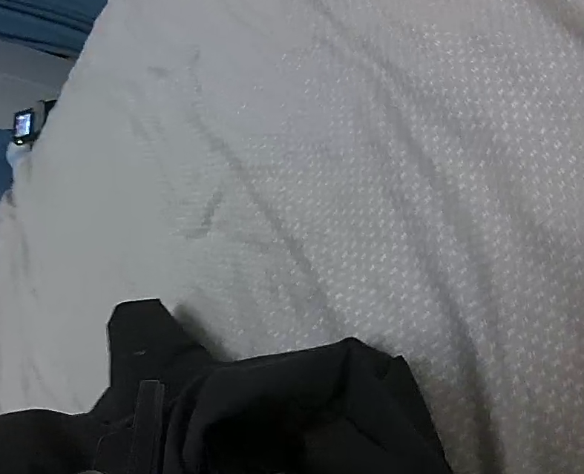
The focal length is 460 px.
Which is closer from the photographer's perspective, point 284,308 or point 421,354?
point 421,354

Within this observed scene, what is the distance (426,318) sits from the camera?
195mm

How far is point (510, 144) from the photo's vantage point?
0.18 meters

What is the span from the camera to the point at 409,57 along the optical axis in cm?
22.1

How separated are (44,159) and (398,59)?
62.6cm

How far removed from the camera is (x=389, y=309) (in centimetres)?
20.9

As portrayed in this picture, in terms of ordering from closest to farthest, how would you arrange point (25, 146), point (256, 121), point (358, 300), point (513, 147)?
point (513, 147) < point (358, 300) < point (256, 121) < point (25, 146)

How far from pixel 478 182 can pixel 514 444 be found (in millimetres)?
107

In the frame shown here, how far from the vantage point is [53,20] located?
1.65 meters

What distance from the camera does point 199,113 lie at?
34.8 cm

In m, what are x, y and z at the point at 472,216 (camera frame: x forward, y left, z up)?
(0.188, -0.079, 0.010)

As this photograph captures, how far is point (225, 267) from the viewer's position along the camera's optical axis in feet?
0.97

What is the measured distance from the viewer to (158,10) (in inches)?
17.36

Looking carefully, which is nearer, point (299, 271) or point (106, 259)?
point (299, 271)

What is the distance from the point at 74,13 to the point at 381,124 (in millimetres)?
1965

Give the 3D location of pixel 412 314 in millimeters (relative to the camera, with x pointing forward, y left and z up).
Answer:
(200, -56, -33)

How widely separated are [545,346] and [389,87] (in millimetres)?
145

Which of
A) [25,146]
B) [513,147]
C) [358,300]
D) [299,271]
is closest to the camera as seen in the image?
[513,147]

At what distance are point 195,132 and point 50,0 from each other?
1.80 metres

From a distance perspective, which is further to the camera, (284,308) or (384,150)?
(284,308)

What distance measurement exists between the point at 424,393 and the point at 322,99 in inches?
6.60

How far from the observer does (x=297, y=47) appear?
0.919ft

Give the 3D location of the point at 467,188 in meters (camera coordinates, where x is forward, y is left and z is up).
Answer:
(0.192, -0.079, 0.022)
